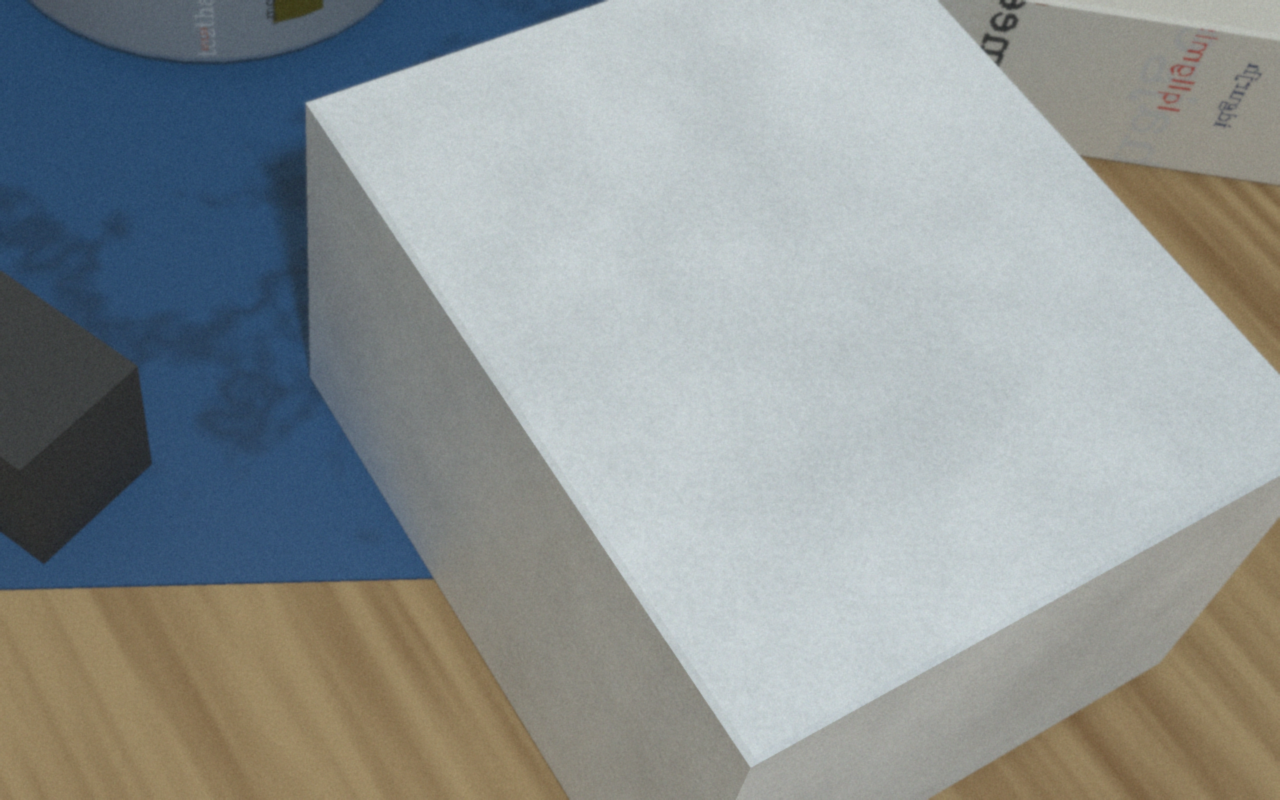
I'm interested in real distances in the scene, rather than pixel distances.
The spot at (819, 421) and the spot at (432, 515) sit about 0.07 metres from each other.
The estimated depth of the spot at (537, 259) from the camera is 0.25 metres.
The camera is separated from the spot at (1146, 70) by 0.35 metres.
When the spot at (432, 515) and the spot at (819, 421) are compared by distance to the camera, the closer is the spot at (819, 421).
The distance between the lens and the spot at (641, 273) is 0.25 metres.
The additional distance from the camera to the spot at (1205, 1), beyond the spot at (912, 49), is 0.06 metres.
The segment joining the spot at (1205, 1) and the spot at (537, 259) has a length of 0.16 metres.
